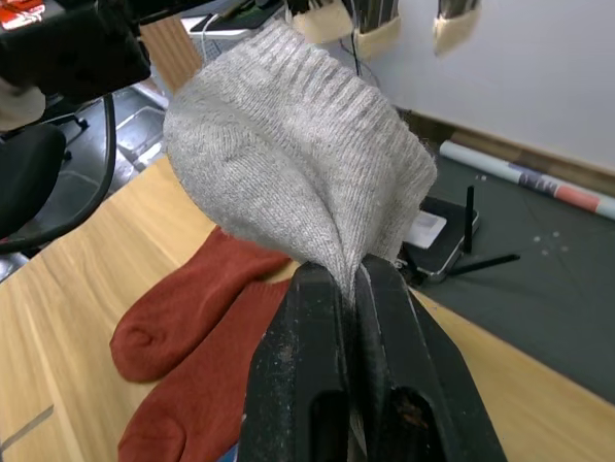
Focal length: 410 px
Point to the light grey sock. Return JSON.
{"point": [294, 173]}
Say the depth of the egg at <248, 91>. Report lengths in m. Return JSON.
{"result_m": null}
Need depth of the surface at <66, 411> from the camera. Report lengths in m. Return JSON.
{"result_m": 0.308}
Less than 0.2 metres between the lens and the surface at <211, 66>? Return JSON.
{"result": true}
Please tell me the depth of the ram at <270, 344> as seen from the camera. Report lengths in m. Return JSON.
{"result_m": null}
